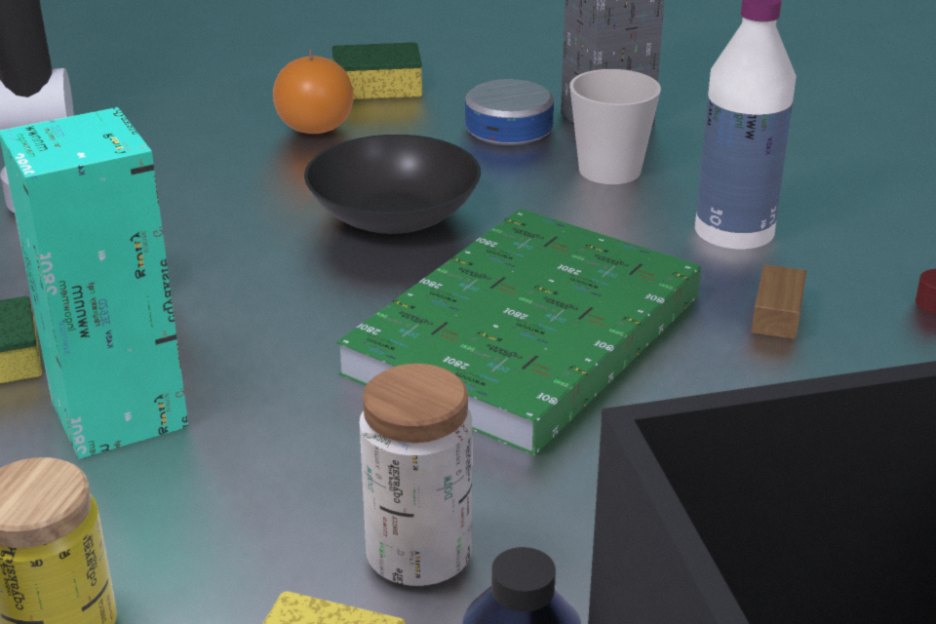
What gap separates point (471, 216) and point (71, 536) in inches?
21.78

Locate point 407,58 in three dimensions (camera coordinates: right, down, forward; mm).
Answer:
(-62, -256, 1399)

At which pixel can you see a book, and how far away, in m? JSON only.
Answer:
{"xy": [528, 323], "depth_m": 1.000}

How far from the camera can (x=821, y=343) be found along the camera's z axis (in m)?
1.028

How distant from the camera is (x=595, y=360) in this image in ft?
3.149

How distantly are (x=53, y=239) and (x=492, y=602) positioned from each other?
360mm

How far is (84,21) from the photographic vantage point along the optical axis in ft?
5.213

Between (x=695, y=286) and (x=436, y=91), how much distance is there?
0.457 meters

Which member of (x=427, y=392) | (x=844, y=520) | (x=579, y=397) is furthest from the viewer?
(x=579, y=397)

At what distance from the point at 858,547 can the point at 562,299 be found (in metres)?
0.406

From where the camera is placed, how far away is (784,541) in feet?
2.110

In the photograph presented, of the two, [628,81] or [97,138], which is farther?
[628,81]

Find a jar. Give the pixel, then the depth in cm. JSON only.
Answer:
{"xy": [416, 474], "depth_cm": 75.9}

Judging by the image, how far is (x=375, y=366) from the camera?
969mm

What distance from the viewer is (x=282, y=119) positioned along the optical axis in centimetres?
132.2

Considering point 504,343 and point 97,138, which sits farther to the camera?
point 504,343

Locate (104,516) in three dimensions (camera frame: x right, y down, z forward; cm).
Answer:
(-22.6, 12.7, 86.4)

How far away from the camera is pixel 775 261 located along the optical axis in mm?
1130

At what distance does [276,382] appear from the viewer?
985 mm
